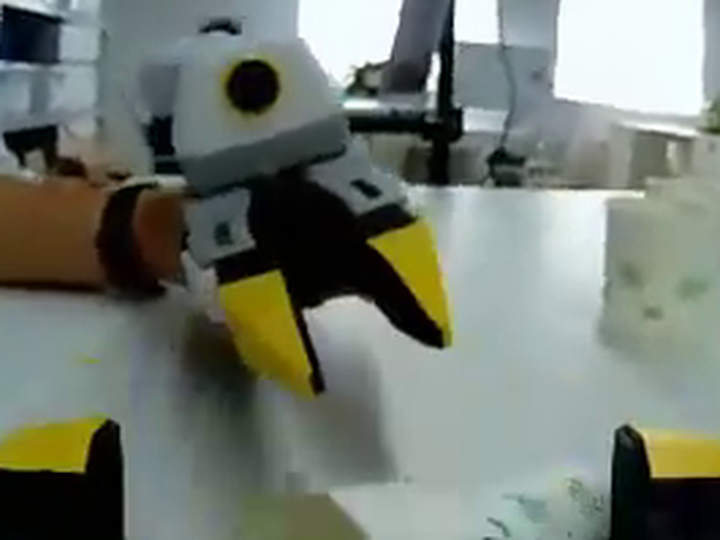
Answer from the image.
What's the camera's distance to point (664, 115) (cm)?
448.5cm.

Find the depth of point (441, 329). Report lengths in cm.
20.4cm.

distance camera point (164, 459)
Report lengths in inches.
8.1in.

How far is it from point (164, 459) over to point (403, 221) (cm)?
13.3cm.

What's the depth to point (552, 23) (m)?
4.228m.

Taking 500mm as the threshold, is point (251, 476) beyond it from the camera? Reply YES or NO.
NO.

